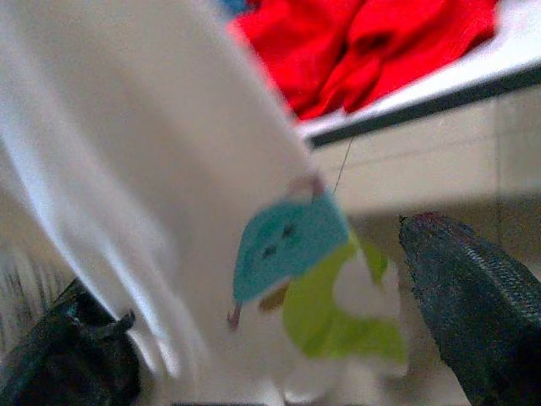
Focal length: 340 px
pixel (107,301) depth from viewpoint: 65 mm
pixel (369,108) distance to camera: 231 mm
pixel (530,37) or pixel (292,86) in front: pixel (530,37)
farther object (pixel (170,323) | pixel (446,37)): pixel (446,37)
